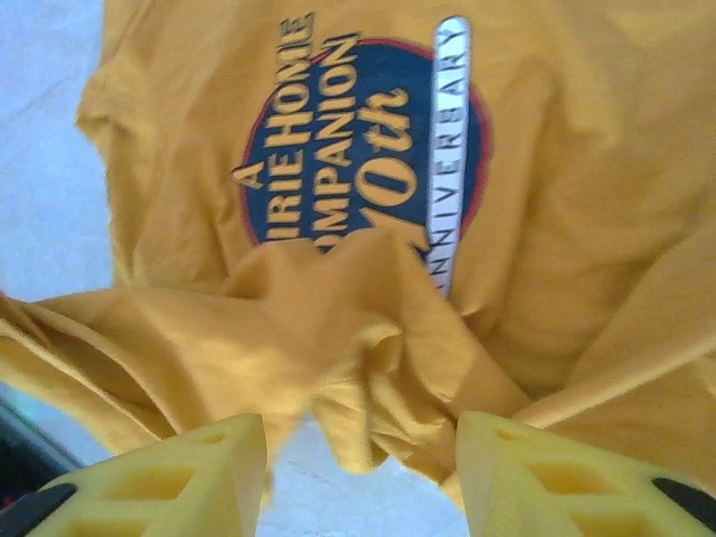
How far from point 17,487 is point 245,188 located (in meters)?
0.313

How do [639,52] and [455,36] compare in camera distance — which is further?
[455,36]

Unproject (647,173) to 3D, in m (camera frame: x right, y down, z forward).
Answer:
(0.133, -0.044, 0.197)

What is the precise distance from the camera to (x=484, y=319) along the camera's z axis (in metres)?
0.210

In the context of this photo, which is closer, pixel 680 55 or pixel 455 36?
pixel 680 55

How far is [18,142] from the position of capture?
1.290ft

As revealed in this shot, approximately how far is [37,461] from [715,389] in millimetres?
453

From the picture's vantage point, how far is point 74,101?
0.367m

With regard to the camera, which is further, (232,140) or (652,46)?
(232,140)

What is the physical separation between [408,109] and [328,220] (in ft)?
0.260

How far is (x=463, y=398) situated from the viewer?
0.203m

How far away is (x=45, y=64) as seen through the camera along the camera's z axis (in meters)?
0.385

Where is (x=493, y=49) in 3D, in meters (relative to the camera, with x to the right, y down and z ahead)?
(0.075, -0.118, 0.233)

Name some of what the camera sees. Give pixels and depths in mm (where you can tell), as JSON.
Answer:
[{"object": "dark round emblem", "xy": [358, 145], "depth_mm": 260}, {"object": "white band", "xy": [449, 123]}]

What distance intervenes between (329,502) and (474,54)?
26.5 cm

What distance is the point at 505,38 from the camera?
0.231 metres

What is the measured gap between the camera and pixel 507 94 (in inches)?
8.96

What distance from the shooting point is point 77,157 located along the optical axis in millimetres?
361
